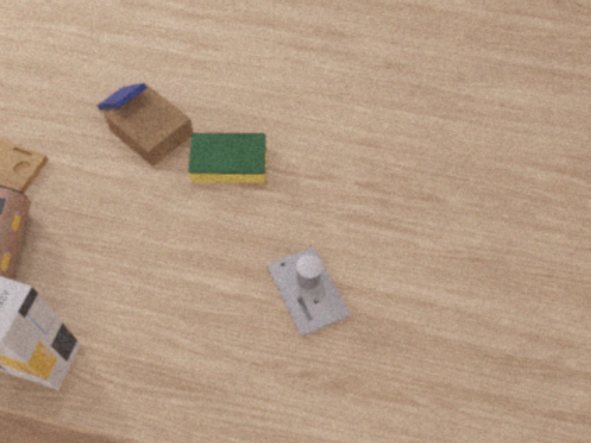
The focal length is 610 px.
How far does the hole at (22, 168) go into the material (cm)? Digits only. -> 0.4
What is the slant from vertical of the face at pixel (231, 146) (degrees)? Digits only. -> 90
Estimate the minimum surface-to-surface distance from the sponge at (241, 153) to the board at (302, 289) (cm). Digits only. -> 11.1
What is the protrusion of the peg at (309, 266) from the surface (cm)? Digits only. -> 2.9
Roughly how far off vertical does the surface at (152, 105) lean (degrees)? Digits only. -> 90
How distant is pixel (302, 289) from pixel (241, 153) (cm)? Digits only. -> 19.6
